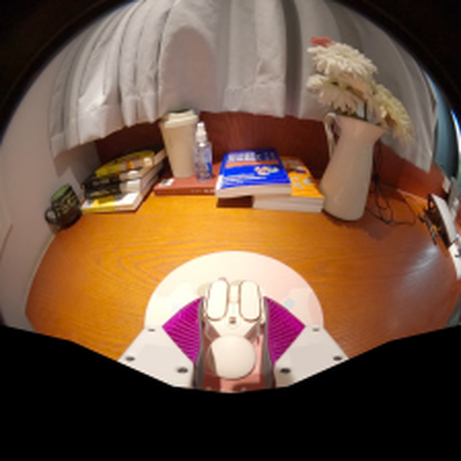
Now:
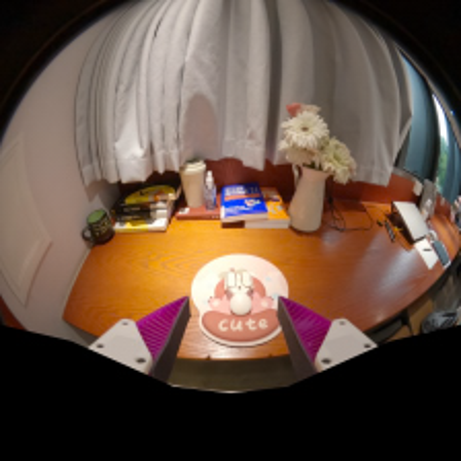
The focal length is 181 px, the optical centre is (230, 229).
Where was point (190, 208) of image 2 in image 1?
[175, 179]
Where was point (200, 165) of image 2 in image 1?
[189, 115]
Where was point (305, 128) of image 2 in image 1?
[345, 56]
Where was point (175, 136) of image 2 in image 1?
[152, 76]
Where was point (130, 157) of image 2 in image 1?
[91, 109]
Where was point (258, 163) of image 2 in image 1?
[275, 107]
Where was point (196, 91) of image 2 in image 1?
[184, 25]
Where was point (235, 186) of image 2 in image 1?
[243, 152]
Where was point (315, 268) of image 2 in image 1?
[364, 281]
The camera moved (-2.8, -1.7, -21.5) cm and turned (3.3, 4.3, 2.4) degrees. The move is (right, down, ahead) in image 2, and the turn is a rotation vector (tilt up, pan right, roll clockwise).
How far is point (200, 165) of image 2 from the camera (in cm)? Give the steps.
In image 1: (189, 115)
Lens distortion: too large to triangulate
Depth ≈ 54.4 cm
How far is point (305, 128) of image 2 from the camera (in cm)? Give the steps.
In image 1: (345, 56)
Lens distortion: too large to triangulate
Depth ≈ 35.7 cm
